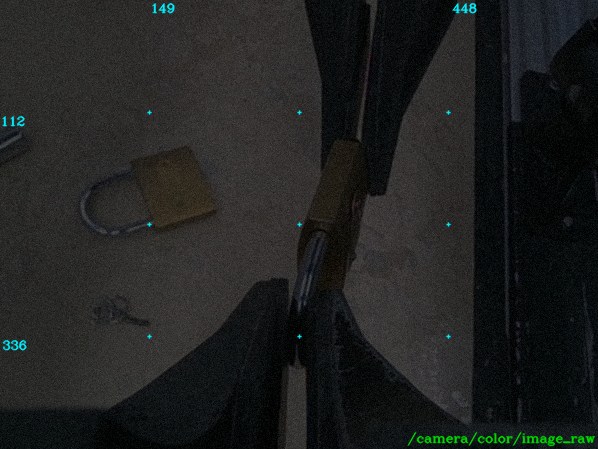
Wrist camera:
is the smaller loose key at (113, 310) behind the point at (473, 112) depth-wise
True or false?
false

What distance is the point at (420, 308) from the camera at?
approx. 0.489 m

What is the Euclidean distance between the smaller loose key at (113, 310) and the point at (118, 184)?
approx. 0.109 m

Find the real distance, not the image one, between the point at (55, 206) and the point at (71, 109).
approx. 0.096 m

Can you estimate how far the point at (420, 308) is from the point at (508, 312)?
approx. 0.079 m

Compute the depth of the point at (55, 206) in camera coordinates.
approx. 0.483 m

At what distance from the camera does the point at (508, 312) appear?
approx. 0.500 m

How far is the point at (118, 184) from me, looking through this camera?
approx. 0.500 m

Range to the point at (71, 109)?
approx. 0.527 m

